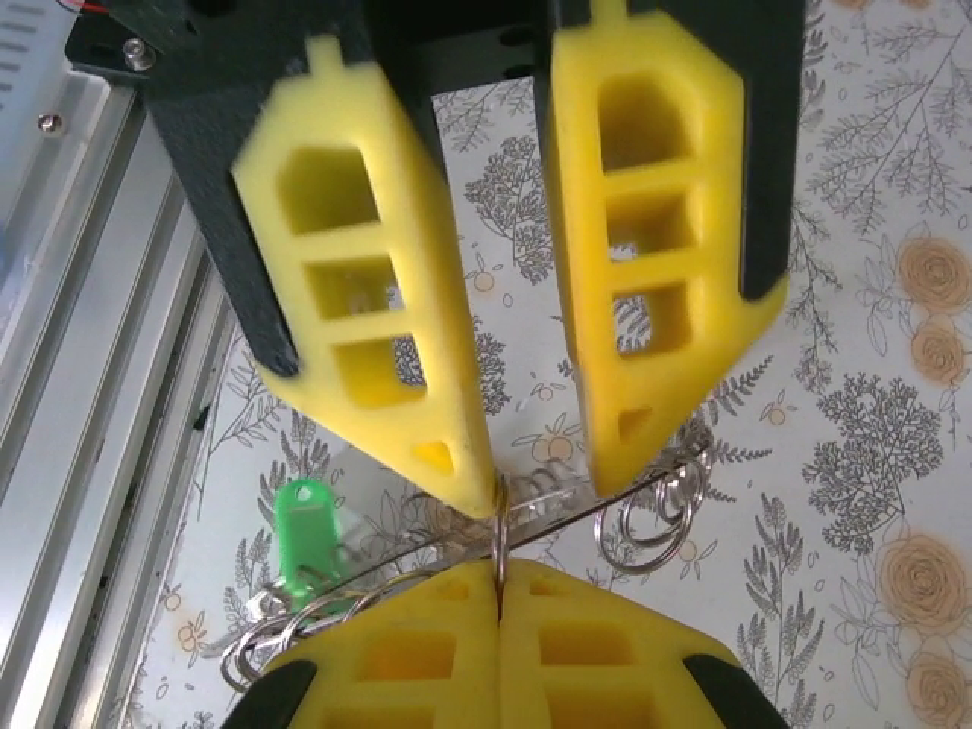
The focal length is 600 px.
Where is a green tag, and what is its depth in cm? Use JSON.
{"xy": [312, 565], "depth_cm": 22.3}
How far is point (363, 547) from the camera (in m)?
0.234
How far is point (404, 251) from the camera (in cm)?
7.0
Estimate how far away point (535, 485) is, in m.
0.246
